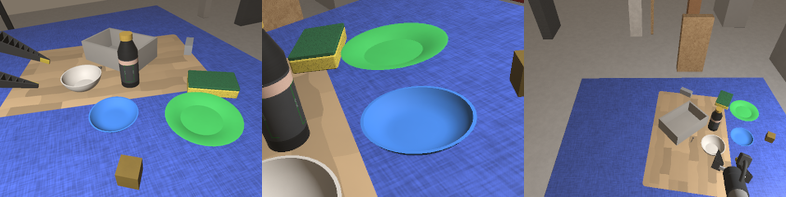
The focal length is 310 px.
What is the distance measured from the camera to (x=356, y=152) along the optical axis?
0.299m

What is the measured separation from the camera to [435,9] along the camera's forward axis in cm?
59.6

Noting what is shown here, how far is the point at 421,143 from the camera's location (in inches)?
11.74

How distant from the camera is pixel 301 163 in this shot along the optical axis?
245 mm

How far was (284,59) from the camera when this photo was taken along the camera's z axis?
0.278 m

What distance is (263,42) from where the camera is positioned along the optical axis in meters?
0.259

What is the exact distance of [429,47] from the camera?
0.454m
